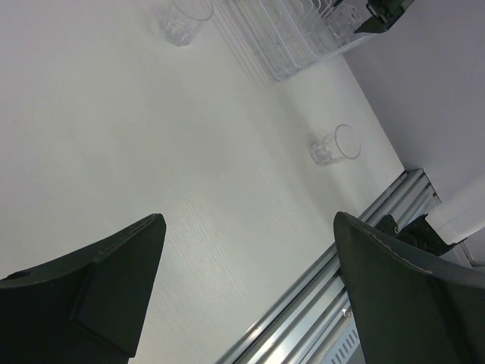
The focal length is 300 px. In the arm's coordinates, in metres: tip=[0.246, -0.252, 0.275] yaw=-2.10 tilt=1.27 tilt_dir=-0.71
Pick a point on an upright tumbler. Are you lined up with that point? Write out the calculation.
Upright tumbler: pixel (187, 18)
Where the gripper would land if lowered straight down: (143, 260)
Gap right in the image ≈ 0.004 m
Gap up in the image ≈ 0.321 m
Image right, in the arm's axes = (cos(yaw), sin(yaw)) = (cos(-2.10), sin(-2.10)) = (-0.505, -0.863)
Image up, in the arm's axes = (-sin(yaw), cos(yaw)) = (0.863, -0.505)
Move = gap right * image right + gap up * image up = 0.004 * (-0.505, -0.863) + 0.321 * (0.863, -0.505) = (0.275, -0.166) m
Target = tip + move = (0.246, -0.252) + (0.275, -0.166) = (0.521, -0.418) m
Distance to move = sqrt(0.275^2 + (-0.166)^2) = 0.321 m
Lined up (within 0.02 m)? 0.321 >= 0.02, so no
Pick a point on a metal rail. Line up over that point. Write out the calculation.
Metal rail: pixel (326, 302)
Where the gripper would land if lowered straight down: (143, 260)
Gap right in the image ≈ 0.302 m
Gap up in the image ≈ -0.053 m
Image right, in the arm's axes = (cos(yaw), sin(yaw)) = (cos(-2.10), sin(-2.10)) = (-0.505, -0.863)
Image up, in the arm's axes = (-sin(yaw), cos(yaw)) = (0.863, -0.505)
Move = gap right * image right + gap up * image up = 0.302 * (-0.505, -0.863) + (-0.053) * (0.863, -0.505) = (-0.198, -0.234) m
Target = tip + move = (0.246, -0.252) + (-0.198, -0.234) = (0.048, -0.486) m
Distance to move = sqrt((-0.198)^2 + (-0.234)^2) = 0.307 m
Already lined up (within 0.02 m)? 0.307 >= 0.02, so no
